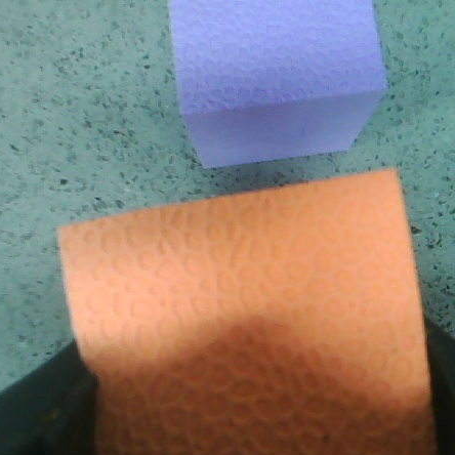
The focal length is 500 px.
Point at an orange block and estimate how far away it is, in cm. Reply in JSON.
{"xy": [248, 323], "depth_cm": 8.6}
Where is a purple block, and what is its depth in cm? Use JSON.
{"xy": [282, 77], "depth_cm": 14.2}
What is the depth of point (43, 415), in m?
0.07
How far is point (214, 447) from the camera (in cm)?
8.5
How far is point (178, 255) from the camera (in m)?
0.09
